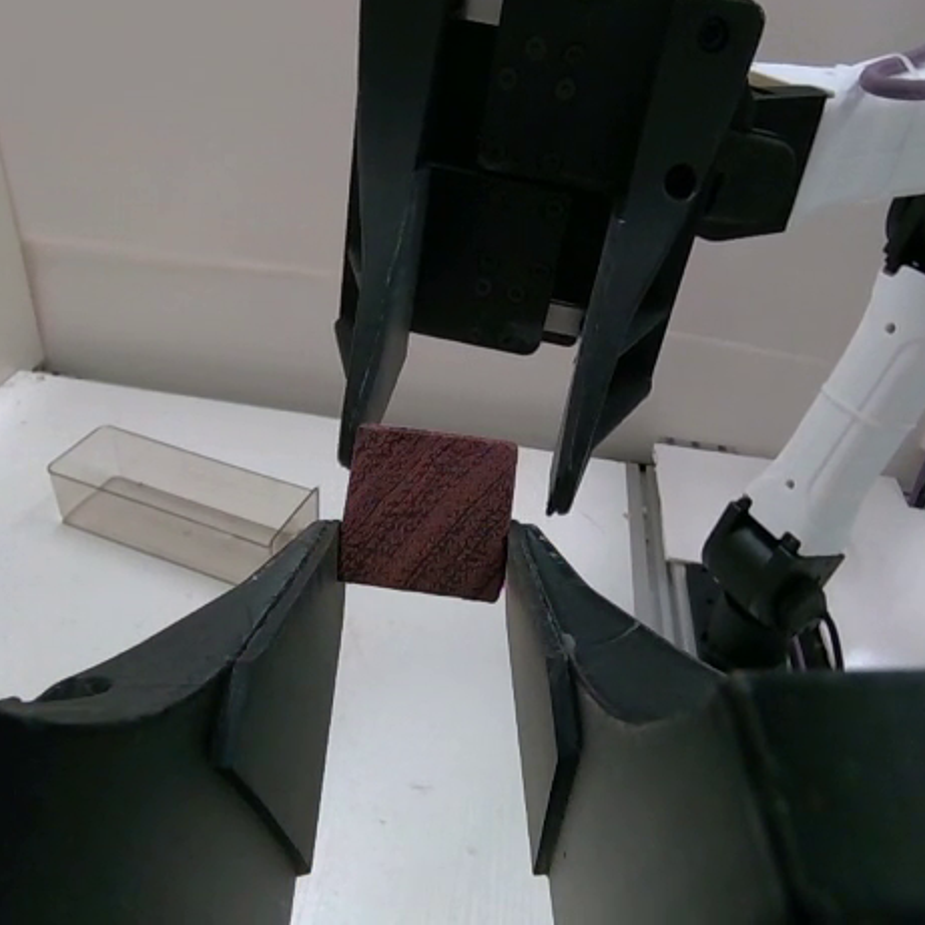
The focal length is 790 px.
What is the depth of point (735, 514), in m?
0.580
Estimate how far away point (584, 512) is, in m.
0.786
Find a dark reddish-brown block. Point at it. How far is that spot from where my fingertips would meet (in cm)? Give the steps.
Where the fingertips would meet: at (420, 540), depth ≈ 14.9 cm
Dark reddish-brown block: at (430, 494), depth ≈ 14.2 cm
Forward = object depth - fingertip depth = 14.2 - 14.9 = -0.7 cm
Right of the fingertips ≈ 0.2 cm
Down from the fingertips ≈ -0.9 cm
Total distance = √(forward² + right² + down²) = √((-0.7)² + 0.2² + (-0.9)²) = 1.2 cm
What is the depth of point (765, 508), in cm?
55.9
